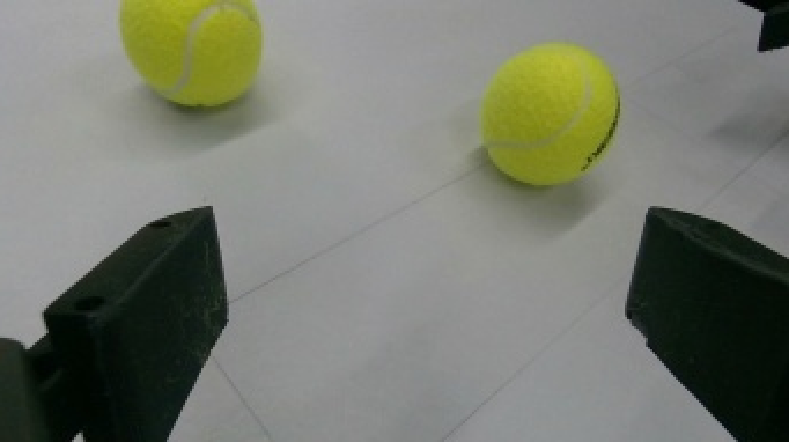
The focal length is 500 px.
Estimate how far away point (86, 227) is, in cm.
19.9
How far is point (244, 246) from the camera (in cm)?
20.4
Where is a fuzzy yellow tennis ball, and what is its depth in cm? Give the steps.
Location: (549, 109)
Edges: (550, 45), (550, 183)
Size in pixels = 183 - 45 = 138 px
Actual size ~ 6.1 cm
Distance = focal length * actual size / size in pixels = 500 * 6.1 / 138 = 22.1 cm
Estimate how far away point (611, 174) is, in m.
0.28
